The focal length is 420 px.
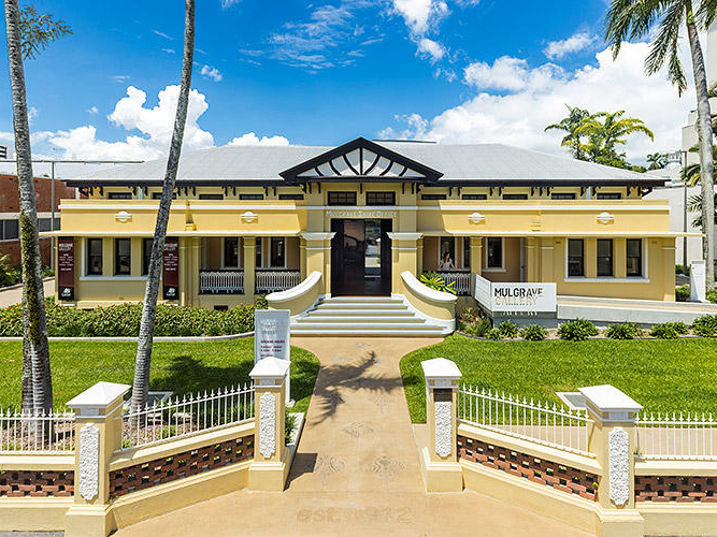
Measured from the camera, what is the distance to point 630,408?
561 cm

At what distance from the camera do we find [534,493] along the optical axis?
20.8 feet

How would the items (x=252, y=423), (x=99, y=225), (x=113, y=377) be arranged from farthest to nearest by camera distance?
(x=99, y=225), (x=113, y=377), (x=252, y=423)

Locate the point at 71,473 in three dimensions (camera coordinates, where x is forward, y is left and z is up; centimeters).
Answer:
(615, 421, -300)

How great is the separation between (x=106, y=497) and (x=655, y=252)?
22.1 meters

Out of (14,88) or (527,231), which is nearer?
(14,88)

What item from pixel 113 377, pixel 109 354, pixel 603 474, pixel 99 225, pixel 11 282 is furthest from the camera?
pixel 11 282

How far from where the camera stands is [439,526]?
6.01 m

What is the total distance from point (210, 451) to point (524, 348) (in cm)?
1045

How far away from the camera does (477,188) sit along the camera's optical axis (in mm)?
22316

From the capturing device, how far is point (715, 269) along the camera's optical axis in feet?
108

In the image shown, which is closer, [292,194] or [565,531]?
[565,531]

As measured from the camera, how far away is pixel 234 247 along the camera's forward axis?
21.9m

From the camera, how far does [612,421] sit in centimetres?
574

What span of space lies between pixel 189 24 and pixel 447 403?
30.6 feet

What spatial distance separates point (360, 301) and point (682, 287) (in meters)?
18.9

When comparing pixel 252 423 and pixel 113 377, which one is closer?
pixel 252 423

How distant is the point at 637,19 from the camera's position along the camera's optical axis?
20693mm

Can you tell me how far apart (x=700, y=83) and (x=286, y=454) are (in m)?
25.9

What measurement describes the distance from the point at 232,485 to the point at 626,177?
76.4 feet

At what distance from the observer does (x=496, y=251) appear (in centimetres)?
2165

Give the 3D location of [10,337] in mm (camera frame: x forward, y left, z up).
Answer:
(15063, 12490, -2484)

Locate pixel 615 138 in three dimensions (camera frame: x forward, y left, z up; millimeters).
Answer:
(37506, -23350, 11876)
